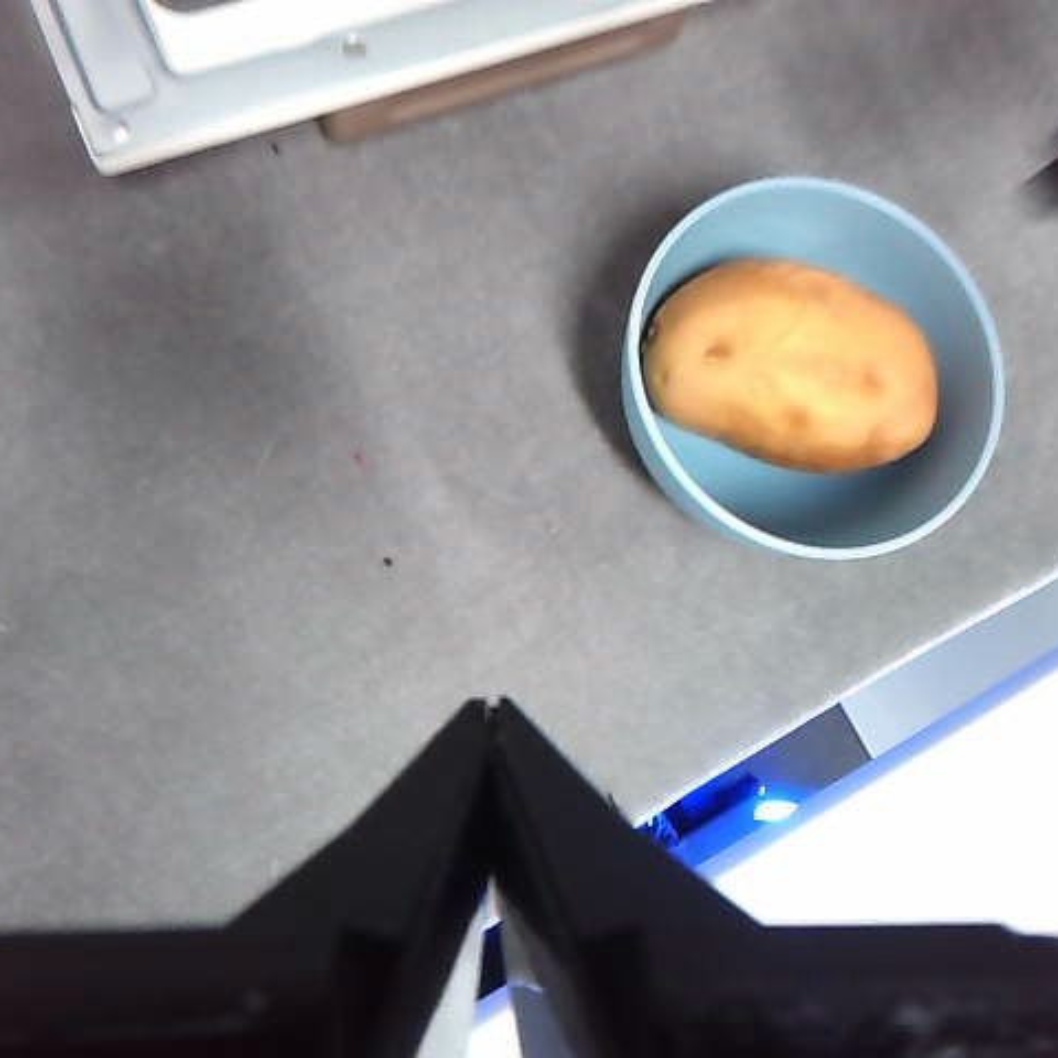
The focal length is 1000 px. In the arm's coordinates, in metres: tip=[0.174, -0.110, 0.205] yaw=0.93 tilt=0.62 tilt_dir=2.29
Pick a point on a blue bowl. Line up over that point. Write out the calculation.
Blue bowl: at (836, 225)
Going straight down, the gripper lands at: (403, 777)
Offset right in the image ≈ 0.135 m
Offset up in the image ≈ 0.172 m
Image right, in the arm's axes = (cos(yaw), sin(yaw)) = (cos(0.93), sin(0.93)) = (0.598, 0.802)
Image up, in the arm's axes = (-sin(yaw), cos(yaw)) = (-0.802, 0.598)
Move = offset right × image right + offset up × image up = 0.135 × (0.598, 0.802) + 0.172 × (-0.802, 0.598) = (-0.057, 0.211) m
New position = tip + move = (0.174, -0.110) + (-0.057, 0.211) = (0.117, 0.101) m
Length of the move = √((-0.057)² + 0.211²) = 0.219 m
Lined up already (within 0.02 m)? 0.219 ≥ 0.02, so no
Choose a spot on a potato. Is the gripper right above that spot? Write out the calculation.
Potato: at (772, 358)
Going straight down, the gripper lands at: (403, 777)
Offset right in the image ≈ 0.106 m
Offset up in the image ≈ 0.122 m
Image right, in the arm's axes = (cos(yaw), sin(yaw)) = (cos(0.93), sin(0.93)) = (0.598, 0.802)
Image up, in the arm's axes = (-sin(yaw), cos(yaw)) = (-0.802, 0.598)
Move = offset right × image right + offset up × image up = 0.106 × (0.598, 0.802) + 0.122 × (-0.802, 0.598) = (-0.034, 0.158) m
New position = tip + move = (0.174, -0.110) + (-0.034, 0.158) = (0.140, 0.048) m
Length of the move = √((-0.034)² + 0.158²) = 0.162 m
Lined up (within 0.02 m)? 0.162 ≥ 0.02, so no
